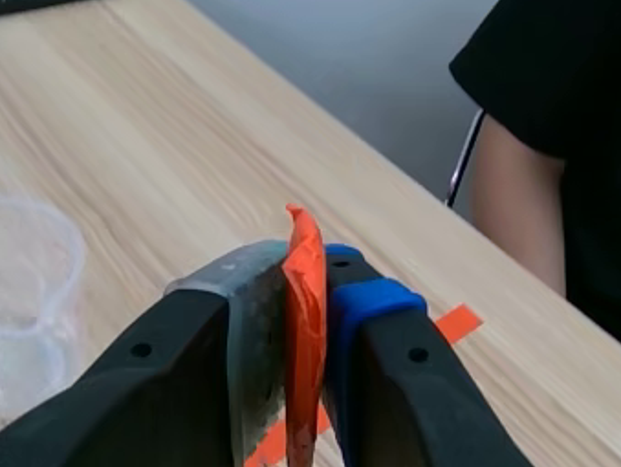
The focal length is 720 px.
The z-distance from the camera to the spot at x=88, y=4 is 713 mm.
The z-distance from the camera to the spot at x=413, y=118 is 964 mm.
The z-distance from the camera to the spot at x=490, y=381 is 431 mm.
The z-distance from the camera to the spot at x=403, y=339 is 92 mm.
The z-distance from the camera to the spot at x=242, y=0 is 871 mm.
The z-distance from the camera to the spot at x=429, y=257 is 504 mm.
